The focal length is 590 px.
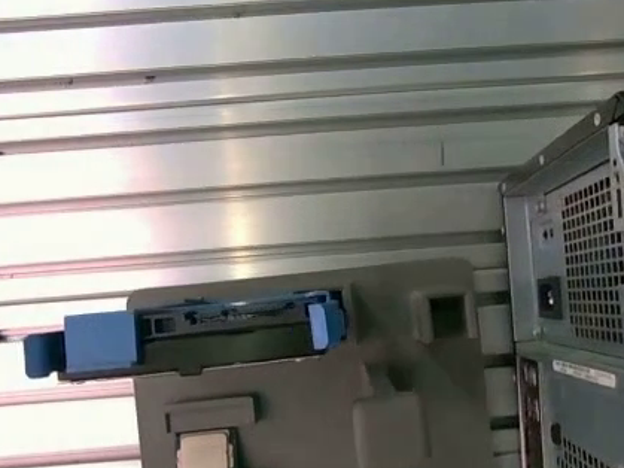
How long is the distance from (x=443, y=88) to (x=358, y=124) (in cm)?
6.1

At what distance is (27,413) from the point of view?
0.382 metres

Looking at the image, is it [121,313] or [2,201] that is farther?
[2,201]

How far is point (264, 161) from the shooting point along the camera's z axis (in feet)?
1.279

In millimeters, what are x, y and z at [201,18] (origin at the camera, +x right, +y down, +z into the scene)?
(-71, -140, 403)

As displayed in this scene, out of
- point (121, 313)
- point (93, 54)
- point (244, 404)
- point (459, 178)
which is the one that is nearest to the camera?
point (121, 313)

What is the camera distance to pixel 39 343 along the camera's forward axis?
21.8 cm

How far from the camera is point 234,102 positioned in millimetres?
396

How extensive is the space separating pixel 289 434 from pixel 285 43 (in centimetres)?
25.0

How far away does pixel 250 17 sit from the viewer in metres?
0.401

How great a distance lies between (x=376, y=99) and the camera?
390mm

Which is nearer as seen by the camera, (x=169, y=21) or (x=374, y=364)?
(x=374, y=364)

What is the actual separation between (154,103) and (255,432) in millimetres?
221

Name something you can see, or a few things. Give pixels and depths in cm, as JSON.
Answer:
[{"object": "small square processor chip", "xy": [206, 459], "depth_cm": 35.4}, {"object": "disk", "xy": [203, 330], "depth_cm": 22.4}]

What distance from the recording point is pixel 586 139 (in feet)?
0.780

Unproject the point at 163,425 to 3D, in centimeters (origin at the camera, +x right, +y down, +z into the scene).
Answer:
(-9.1, 11.8, 36.5)

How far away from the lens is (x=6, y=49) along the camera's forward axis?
409mm

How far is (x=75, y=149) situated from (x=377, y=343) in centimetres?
23.1
